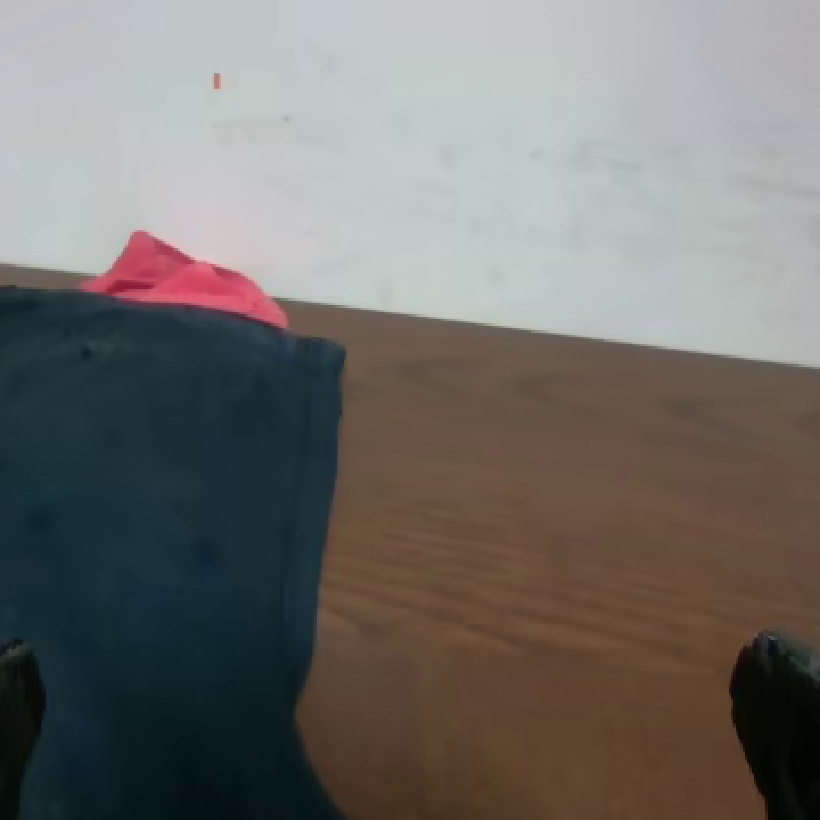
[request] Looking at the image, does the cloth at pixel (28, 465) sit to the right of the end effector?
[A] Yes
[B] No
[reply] [B]
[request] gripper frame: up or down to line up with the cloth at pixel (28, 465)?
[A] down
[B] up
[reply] [A]
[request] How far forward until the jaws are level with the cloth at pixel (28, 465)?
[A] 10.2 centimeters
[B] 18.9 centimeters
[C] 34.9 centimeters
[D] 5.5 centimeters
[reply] [B]
